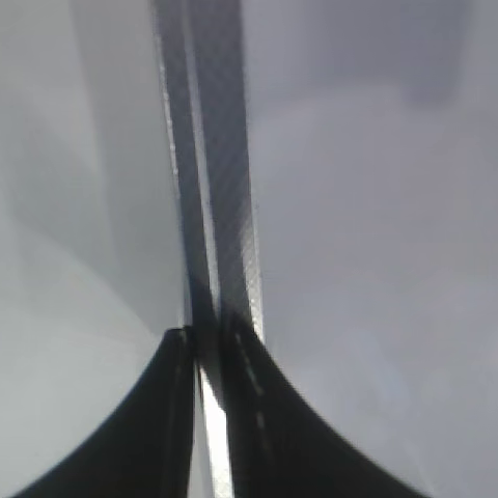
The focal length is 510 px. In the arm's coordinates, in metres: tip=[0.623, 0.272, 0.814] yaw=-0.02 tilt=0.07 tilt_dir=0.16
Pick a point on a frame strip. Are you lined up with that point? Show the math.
Frame strip: pixel (218, 208)
Where the gripper would land: (210, 363)
Gap right in the picture ≈ 0.001 m
Gap up in the picture ≈ 0.040 m
Picture right, in the arm's axes = (cos(yaw), sin(yaw)) = (cos(-0.02), sin(-0.02)) = (1.000, -0.020)
Picture up, in the arm's axes = (-sin(yaw), cos(yaw)) = (0.020, 1.000)
Move = gap right × picture right + gap up × picture up = 0.001 × (1.000, -0.020) + 0.040 × (0.020, 1.000) = (0.002, 0.040) m
Goal = tip + move = (0.623, 0.272) + (0.002, 0.040) = (0.625, 0.312) m
Length of the move = √(0.002² + 0.040²) = 0.040 m
Lined up (within 0.02 m)? 0.040 ≥ 0.02, so no
